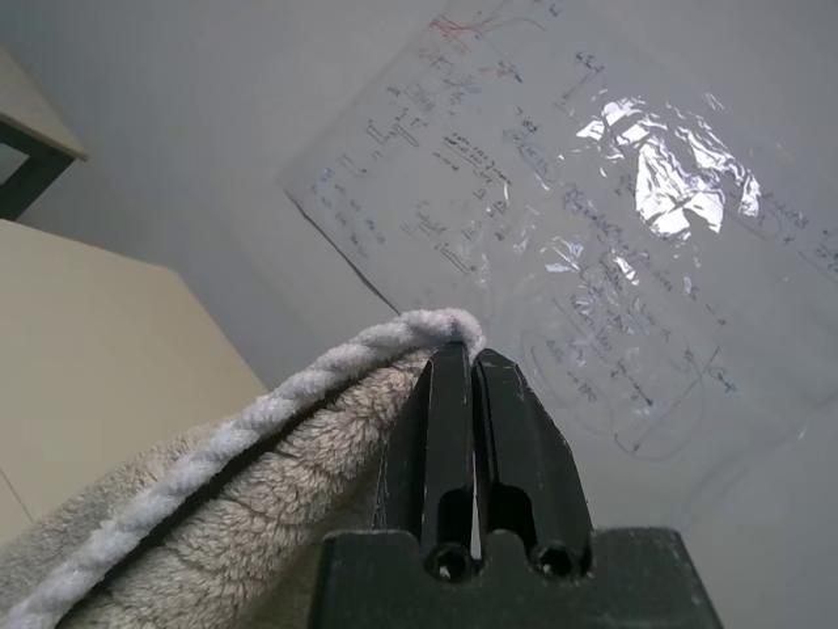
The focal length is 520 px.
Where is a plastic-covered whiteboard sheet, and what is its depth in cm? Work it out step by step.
Position in the image: (525, 176)
Edge pixels: (415, 41), (787, 435)
Size in the image = √((787 − 415)² + (435 − 41)²) = 542 px
True size ≈ 131.7 cm
Distance = focal length × true size ÷ size in the image = 520 × 131.7 ÷ 542 = 126.4 cm
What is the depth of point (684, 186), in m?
1.23
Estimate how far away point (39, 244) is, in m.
0.80
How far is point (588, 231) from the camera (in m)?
1.25
